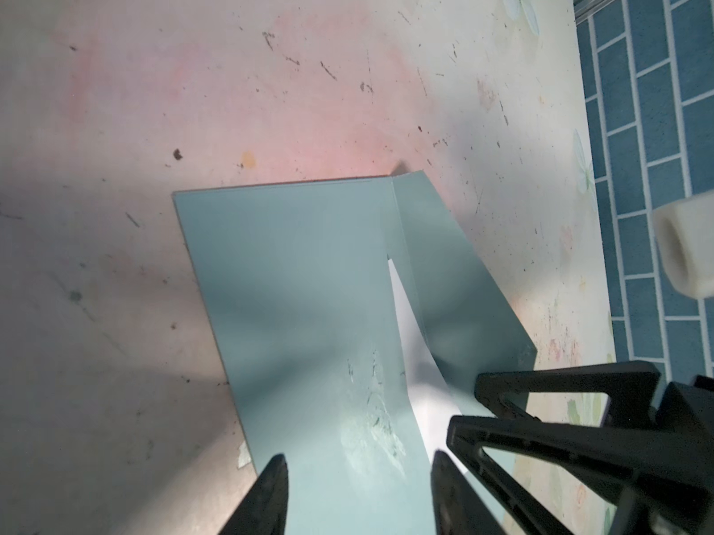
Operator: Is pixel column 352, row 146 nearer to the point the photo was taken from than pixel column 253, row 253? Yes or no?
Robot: No.
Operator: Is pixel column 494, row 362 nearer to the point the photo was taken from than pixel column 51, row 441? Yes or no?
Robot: No.
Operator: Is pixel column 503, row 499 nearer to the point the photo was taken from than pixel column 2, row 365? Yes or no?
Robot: No.
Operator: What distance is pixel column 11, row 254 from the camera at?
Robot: 0.082 metres from the camera.
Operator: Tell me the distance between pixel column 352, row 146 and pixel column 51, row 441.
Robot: ~0.157 metres
